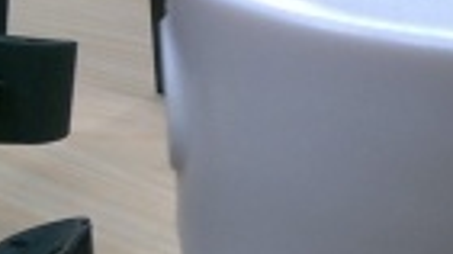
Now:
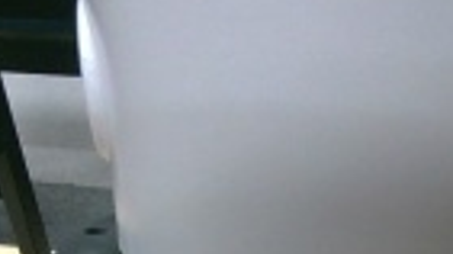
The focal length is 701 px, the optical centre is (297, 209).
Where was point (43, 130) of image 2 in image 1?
hidden
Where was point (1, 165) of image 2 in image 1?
out of view
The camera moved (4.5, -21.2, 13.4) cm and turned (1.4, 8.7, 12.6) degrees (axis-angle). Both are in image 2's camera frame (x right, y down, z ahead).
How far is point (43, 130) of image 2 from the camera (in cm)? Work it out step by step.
In image 1: hidden, so can't triangulate
Estimated depth ≈ 214.8 cm
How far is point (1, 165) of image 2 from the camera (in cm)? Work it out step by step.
In image 1: out of view, so can't triangulate
Estimated depth ≈ 29.5 cm
